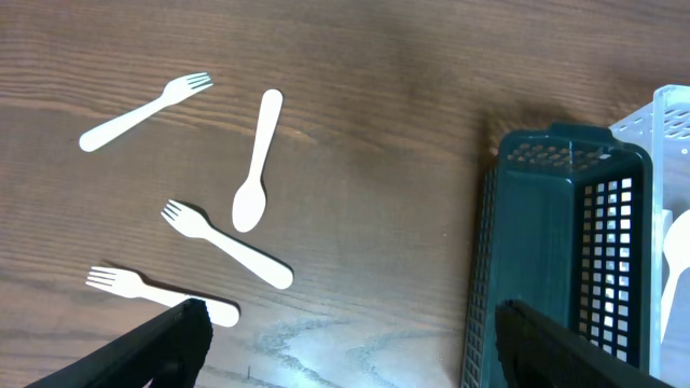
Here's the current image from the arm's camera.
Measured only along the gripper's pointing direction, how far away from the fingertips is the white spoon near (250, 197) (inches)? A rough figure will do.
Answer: 11 inches
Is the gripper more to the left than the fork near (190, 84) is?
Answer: nope
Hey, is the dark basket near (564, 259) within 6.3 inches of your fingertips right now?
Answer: nope
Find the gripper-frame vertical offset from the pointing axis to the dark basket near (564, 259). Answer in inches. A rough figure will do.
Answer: 6 inches down
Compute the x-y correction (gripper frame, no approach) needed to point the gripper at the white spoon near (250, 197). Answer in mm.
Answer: 104 millimeters to the left, then 97 millimeters down
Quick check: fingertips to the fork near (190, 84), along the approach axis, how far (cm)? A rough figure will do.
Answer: 34 centimeters
